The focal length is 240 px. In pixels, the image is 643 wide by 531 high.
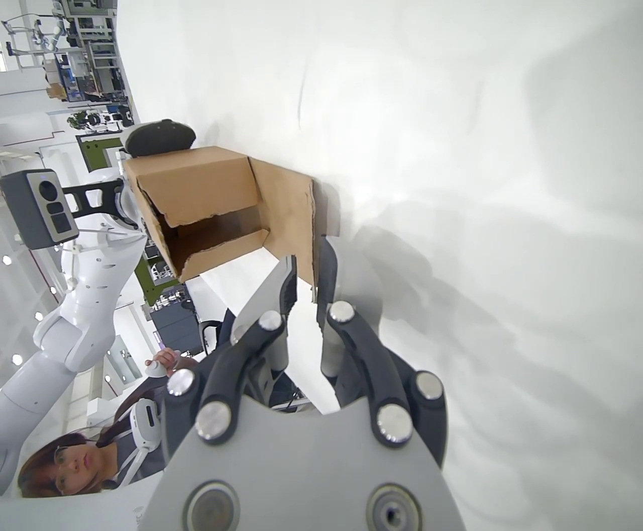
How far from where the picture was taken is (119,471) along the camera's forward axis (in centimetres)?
63.3

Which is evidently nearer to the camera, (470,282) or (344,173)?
(470,282)

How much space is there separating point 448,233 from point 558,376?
0.058 m

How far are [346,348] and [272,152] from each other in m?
0.134

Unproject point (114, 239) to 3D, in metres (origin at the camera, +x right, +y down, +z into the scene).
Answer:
(-0.300, -0.020, 0.347)

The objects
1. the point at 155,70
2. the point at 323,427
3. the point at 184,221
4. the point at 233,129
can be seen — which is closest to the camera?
the point at 323,427

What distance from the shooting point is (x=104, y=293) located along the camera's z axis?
1.299ft

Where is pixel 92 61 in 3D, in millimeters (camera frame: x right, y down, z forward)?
(-3651, -3157, 3550)

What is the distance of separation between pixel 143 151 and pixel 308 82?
167 millimetres

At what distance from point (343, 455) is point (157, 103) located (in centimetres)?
49.1

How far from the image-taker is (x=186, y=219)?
0.161 metres

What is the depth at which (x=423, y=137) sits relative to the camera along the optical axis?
7.9 cm

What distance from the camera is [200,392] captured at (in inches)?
2.64

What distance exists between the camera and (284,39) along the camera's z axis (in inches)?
4.51

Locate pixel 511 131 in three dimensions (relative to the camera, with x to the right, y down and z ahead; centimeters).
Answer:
(5.3, -3.2, 5.9)

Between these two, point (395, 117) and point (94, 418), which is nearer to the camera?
point (395, 117)

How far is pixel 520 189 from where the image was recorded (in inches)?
2.44

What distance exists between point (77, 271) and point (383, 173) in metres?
0.484

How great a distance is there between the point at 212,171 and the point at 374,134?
0.118m

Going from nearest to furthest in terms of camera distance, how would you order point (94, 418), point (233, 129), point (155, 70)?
point (233, 129) → point (155, 70) → point (94, 418)

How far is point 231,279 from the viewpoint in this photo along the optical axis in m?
0.391

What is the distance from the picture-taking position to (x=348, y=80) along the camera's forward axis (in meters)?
0.094

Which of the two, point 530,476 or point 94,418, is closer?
point 530,476
